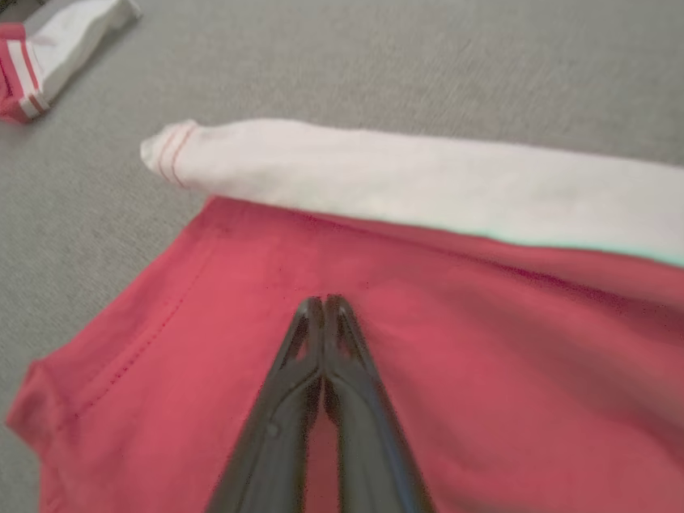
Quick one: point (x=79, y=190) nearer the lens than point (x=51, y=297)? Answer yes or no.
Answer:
no
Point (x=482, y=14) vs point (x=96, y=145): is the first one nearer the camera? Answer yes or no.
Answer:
yes
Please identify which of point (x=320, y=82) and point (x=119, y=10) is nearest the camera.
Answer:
point (x=320, y=82)
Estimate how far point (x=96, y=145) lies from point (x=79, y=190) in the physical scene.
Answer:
around 33 mm
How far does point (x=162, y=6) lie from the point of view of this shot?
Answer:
around 296 mm
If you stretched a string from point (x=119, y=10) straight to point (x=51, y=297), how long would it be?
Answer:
around 229 mm
